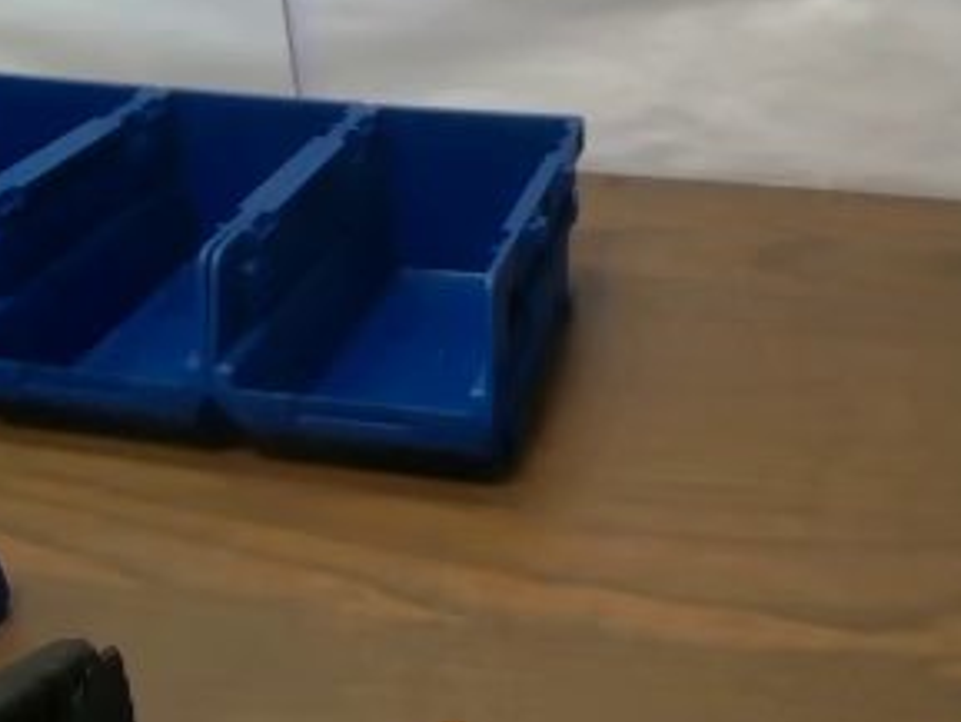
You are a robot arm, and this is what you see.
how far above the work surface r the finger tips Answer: 17.1 centimeters
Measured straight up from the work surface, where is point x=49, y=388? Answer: 2.9 centimeters
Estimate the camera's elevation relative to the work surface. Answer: 24.8 centimeters
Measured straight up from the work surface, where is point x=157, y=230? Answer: 2.9 centimeters
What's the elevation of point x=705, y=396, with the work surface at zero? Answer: 0.0 centimeters
